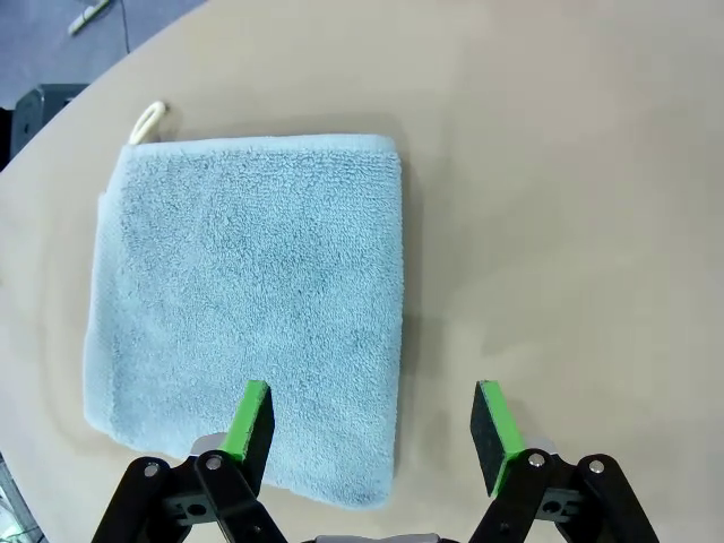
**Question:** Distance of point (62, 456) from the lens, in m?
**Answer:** About 0.332 m

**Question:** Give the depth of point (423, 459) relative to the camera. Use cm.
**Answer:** About 19.7 cm

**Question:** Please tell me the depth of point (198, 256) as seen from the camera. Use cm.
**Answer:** About 19.5 cm

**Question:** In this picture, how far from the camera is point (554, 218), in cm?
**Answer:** About 15.8 cm

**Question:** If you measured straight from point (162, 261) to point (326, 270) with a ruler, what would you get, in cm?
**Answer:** About 9.6 cm

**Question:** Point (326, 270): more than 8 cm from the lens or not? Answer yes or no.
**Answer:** Yes

